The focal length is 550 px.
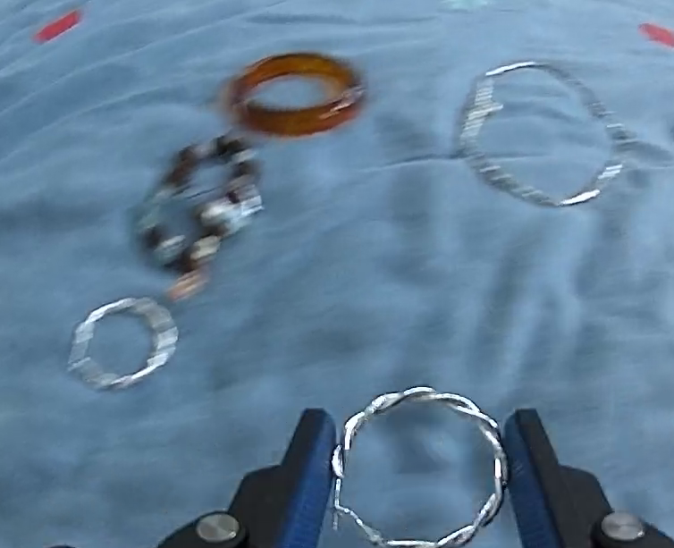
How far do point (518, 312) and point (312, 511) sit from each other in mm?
152

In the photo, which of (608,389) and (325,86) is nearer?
(608,389)

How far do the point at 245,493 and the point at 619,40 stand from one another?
478 millimetres

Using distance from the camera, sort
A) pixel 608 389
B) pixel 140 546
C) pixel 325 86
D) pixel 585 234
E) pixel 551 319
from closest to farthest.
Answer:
pixel 140 546
pixel 608 389
pixel 551 319
pixel 585 234
pixel 325 86

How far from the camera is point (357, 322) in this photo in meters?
0.220

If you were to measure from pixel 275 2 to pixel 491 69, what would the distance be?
18.0 cm

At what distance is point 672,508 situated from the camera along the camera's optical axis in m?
0.164

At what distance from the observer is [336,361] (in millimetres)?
210

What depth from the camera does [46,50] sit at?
35.2 cm

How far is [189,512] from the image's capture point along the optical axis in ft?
0.574

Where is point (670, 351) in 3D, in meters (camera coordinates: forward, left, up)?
(0.203, -0.143, -0.034)

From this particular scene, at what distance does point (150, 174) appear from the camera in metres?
0.266

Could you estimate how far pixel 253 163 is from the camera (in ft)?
0.886

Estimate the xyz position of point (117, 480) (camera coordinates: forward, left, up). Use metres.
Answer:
(0.180, 0.083, -0.074)

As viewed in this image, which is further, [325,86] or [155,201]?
[325,86]

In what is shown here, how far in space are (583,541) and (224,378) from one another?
0.158 meters

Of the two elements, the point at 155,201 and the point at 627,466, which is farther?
the point at 155,201

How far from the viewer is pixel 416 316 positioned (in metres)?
0.221

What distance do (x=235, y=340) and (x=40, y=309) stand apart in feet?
0.306

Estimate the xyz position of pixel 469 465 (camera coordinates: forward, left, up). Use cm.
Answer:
(18.5, -4.6, -6.9)

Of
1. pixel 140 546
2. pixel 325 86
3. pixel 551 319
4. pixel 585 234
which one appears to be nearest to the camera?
pixel 140 546

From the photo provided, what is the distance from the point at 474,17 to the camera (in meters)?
0.402

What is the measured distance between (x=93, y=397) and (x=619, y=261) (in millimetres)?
240
